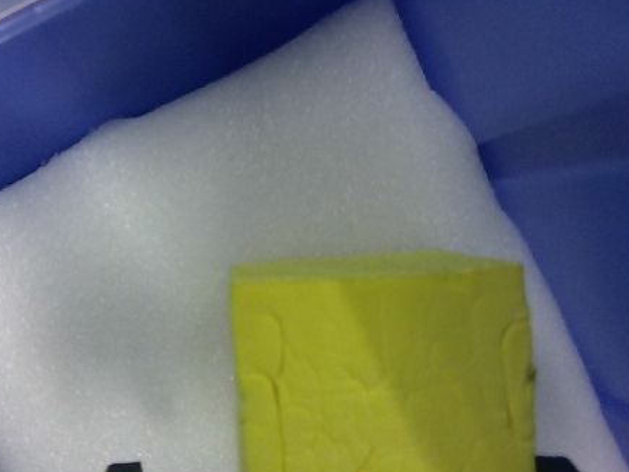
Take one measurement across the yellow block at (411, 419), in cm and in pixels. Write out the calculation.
True size ≈ 5.6 cm
Edge pixels: (243, 428), (532, 413)
Size in pixels = √((532 - 243)² + (428 - 413)²) = 289 px
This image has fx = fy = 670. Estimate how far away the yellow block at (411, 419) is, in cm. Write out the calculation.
Depth = focal length · true size / size in pixels = 670 · 5.6 / 289 = 13.0 cm
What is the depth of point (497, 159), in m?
0.182
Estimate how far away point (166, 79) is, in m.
0.181
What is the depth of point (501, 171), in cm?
18.4
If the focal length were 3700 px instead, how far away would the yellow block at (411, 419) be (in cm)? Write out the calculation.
Depth = focal length · true size / size in pixels = 3700 · 5.6 / 289 = 71.7 cm
